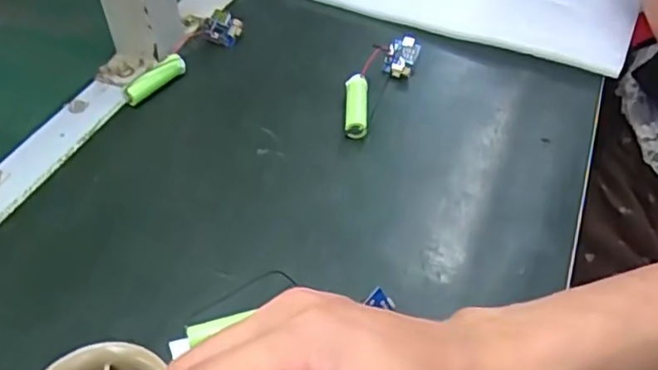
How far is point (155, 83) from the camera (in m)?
0.420
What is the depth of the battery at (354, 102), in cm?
41.5
